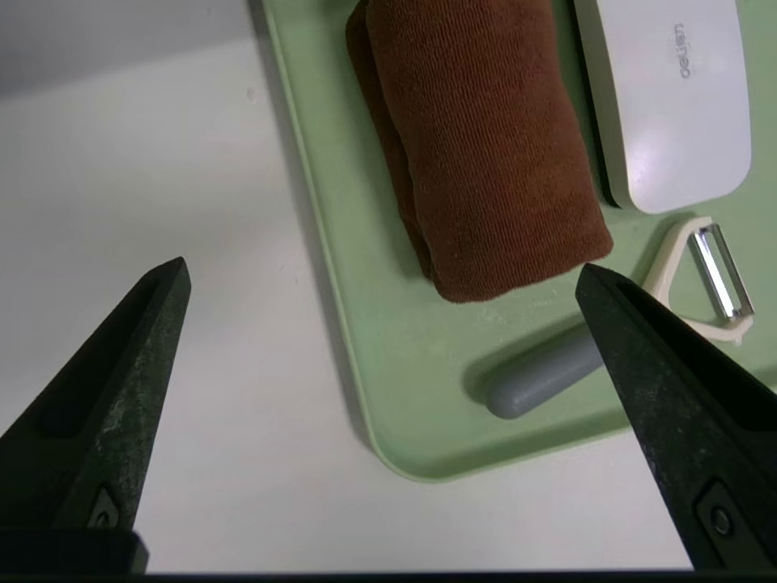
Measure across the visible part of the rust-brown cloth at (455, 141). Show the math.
True span ≈ 7.9 cm
Endpoints: (386, 159), (573, 111)
Span in pixels = √((573 - 386)² + (159 - 111)²) = 193 px
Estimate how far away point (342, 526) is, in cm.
26.7
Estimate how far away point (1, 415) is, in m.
0.247
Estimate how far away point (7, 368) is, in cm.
24.5
